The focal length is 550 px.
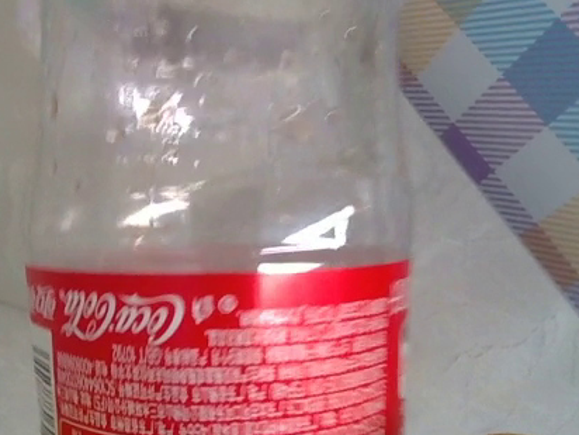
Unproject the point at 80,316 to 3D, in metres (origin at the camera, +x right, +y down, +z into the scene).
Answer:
(-0.029, 0.014, 0.073)

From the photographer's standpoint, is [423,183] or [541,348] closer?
[541,348]

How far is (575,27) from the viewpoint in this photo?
26.82 inches

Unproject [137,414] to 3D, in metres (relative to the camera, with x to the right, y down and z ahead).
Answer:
(-0.020, 0.026, 0.070)

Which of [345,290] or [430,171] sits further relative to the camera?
[430,171]

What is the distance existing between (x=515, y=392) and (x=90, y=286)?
55.1 cm

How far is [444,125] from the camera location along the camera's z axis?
81.8cm

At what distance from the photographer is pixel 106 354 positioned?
7.2cm

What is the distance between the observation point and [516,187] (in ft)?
2.509

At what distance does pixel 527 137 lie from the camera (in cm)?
74.2

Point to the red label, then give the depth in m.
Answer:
(217, 385), 0.070 m

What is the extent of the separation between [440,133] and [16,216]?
0.669 meters

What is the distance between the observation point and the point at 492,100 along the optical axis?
30.11 inches

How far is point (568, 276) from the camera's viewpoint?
2.429ft

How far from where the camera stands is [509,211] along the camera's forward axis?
2.553 ft

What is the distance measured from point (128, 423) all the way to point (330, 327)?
30 millimetres

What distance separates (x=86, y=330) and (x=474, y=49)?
779 millimetres

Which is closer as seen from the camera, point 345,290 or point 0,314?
point 345,290
